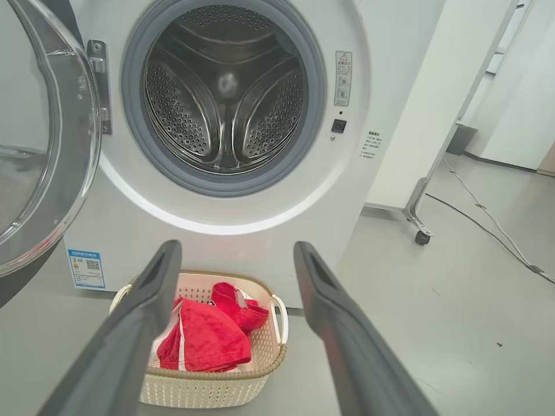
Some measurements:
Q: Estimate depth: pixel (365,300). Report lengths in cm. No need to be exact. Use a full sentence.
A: Looking through the camera, pixel (365,300) is about 86 centimeters away.
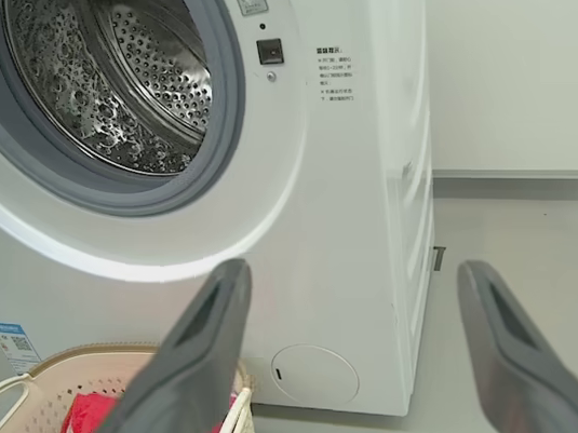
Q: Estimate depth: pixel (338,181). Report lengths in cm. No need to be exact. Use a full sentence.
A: Looking through the camera, pixel (338,181) is about 47 centimeters away.
